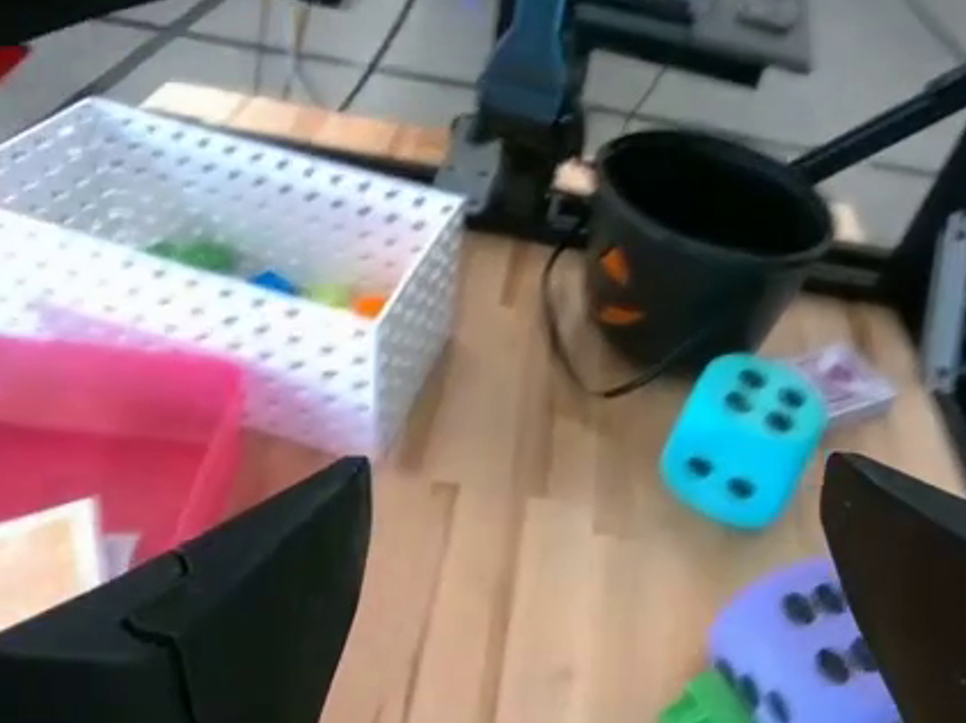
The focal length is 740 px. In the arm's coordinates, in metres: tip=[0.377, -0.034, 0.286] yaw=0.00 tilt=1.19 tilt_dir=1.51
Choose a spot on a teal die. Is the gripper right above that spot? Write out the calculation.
Teal die: pixel (742, 442)
Where the gripper would land: below the picture
Error right in the picture ≈ 0.146 m
Error up in the picture ≈ 0.222 m
Picture right, in the arm's axes = (cos(yaw), sin(yaw)) = (cos(0.00), sin(0.00)) = (1.000, 0.000)
Picture up, in the arm's axes = (-sin(yaw), cos(yaw)) = (0.000, 1.000)
Move = error right × picture right + error up × picture up = 0.146 × (1.000, 0.000) + 0.222 × (0.000, 1.000) = (0.146, 0.222) m
Goal = tip + move = (0.377, -0.034) + (0.146, 0.222) = (0.523, 0.188) m
Length of the move = √(0.146² + 0.222²) = 0.266 m
Lined up (within 0.02 m)? 0.266 ≥ 0.02, so no
